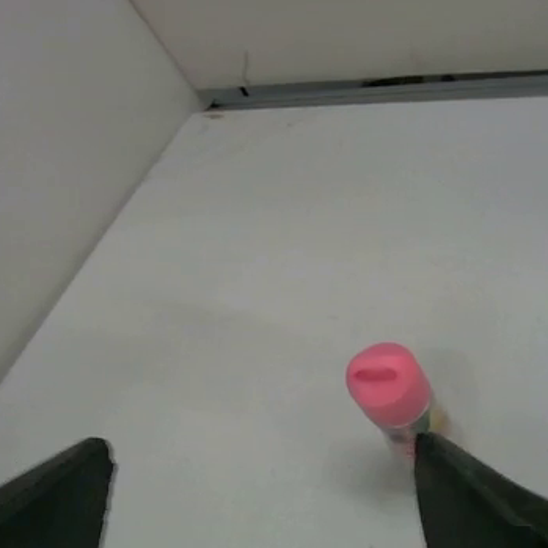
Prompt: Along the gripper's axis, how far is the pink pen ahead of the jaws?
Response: 13.0 centimetres

